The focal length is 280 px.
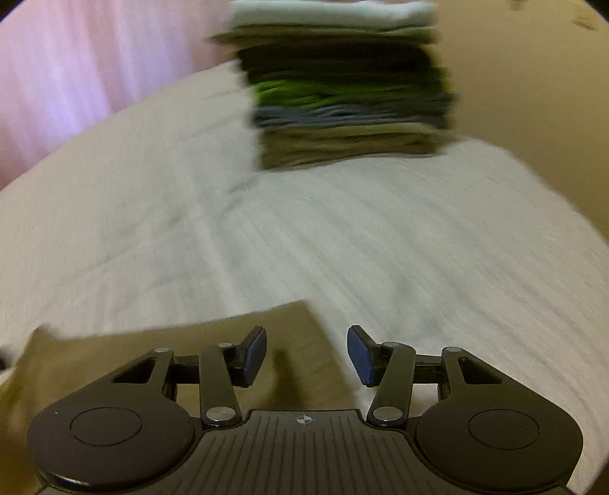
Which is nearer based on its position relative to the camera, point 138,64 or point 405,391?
point 405,391

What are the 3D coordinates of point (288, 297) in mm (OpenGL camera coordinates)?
(-8, -23, -245)

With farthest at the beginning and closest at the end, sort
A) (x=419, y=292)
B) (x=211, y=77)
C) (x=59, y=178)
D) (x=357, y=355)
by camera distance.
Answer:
(x=211, y=77) → (x=59, y=178) → (x=419, y=292) → (x=357, y=355)

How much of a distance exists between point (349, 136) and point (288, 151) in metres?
0.092

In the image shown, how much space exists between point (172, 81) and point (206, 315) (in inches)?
59.81

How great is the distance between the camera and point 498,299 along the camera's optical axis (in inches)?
7.83

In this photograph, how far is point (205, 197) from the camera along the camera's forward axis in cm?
37.7

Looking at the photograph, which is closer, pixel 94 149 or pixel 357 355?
pixel 357 355

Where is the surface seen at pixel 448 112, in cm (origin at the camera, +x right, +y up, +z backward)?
(22.6, 23.8, -33.8)

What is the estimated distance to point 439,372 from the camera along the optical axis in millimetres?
83

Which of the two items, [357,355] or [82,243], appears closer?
[357,355]

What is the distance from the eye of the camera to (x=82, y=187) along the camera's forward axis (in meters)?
0.505

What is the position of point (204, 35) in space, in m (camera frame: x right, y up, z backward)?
(-0.482, 1.224, -1.053)

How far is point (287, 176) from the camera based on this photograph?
14.97 inches

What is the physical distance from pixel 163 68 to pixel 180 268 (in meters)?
1.452

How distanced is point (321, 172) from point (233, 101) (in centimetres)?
41.8

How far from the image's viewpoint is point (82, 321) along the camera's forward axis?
263mm

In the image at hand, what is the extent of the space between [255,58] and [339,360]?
1.252ft

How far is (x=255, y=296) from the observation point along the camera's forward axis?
254 mm

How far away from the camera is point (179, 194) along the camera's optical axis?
0.394 metres

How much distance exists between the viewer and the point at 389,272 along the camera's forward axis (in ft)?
0.787

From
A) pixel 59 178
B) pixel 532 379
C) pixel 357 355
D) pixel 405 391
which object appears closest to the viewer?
pixel 405 391

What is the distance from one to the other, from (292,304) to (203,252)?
131 mm
